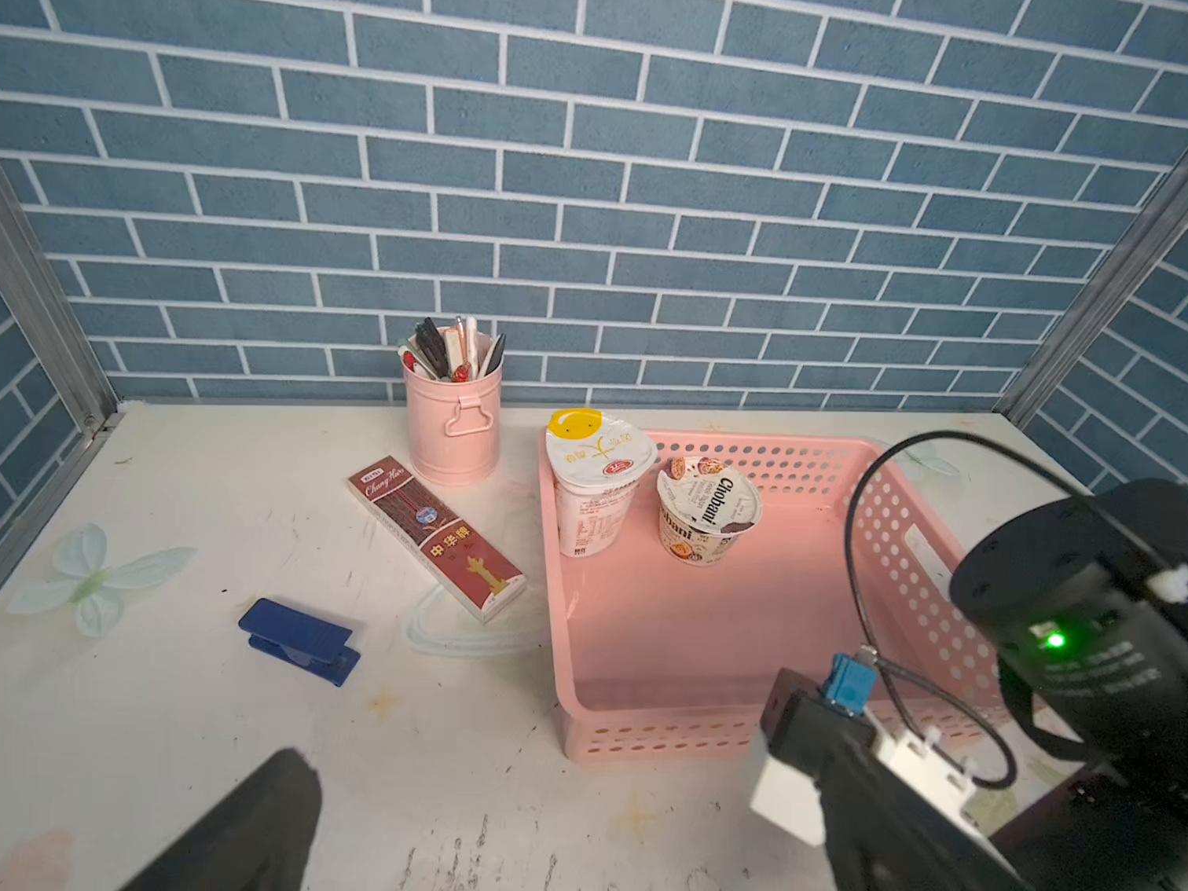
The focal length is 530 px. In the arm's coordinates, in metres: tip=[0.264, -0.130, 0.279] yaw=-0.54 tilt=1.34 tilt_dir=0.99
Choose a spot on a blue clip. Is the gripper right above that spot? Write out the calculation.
Blue clip: at (298, 640)
Spot straight below the gripper: below the picture
Error right in the picture ≈ -0.149 m
Error up in the picture ≈ 0.160 m
Picture right, in the arm's axes = (cos(yaw), sin(yaw)) = (cos(-0.54), sin(-0.54)) = (0.858, -0.514)
Picture up, in the arm's axes = (-sin(yaw), cos(yaw)) = (0.514, 0.858)
Move = error right × picture right + error up × picture up = -0.149 × (0.858, -0.514) + 0.160 × (0.514, 0.858) = (-0.046, 0.214) m
Target = tip + move = (0.264, -0.130) + (-0.046, 0.214) = (0.218, 0.084) m
Length of the move = √((-0.046)² + 0.214²) = 0.219 m
Lined up (within 0.02 m)? 0.219 ≥ 0.02, so no
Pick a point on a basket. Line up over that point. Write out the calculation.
Basket: at (643, 732)
Spot straight below the gripper: below the picture
Error right in the picture ≈ 0.083 m
Error up in the picture ≈ 0.103 m
Picture right, in the arm's axes = (cos(yaw), sin(yaw)) = (cos(-0.54), sin(-0.54)) = (0.858, -0.514)
Picture up, in the arm's axes = (-sin(yaw), cos(yaw)) = (0.514, 0.858)
Move = error right × picture right + error up × picture up = 0.083 × (0.858, -0.514) + 0.103 × (0.514, 0.858) = (0.124, 0.046) m
Target = tip + move = (0.264, -0.130) + (0.124, 0.046) = (0.388, -0.084) m
Length of the move = √(0.124² + 0.046²) = 0.132 m
Lined up before moving (within 0.02 m)? 0.132 ≥ 0.02, so no
